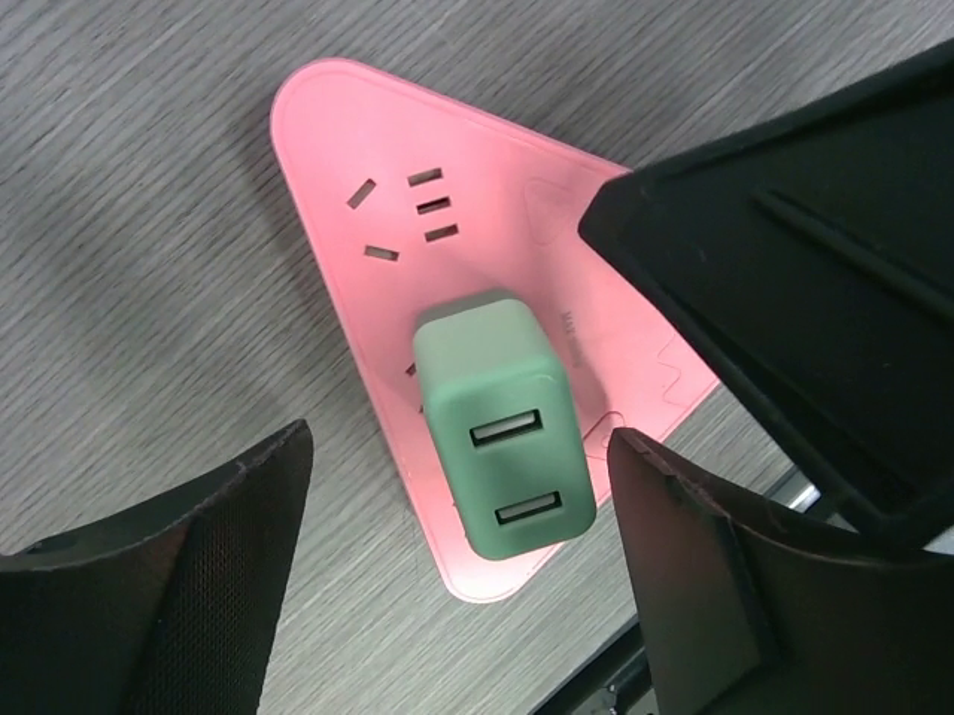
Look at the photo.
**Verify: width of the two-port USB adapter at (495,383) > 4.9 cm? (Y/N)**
N

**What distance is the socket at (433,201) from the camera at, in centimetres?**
It's roughly 13.4 cm from the lens.

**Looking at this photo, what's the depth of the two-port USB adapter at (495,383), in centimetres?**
Roughly 11.9 cm.

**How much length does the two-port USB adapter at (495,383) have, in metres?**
Somewhere around 0.061 m.

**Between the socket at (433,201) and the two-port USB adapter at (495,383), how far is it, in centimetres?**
They're about 4.6 cm apart.

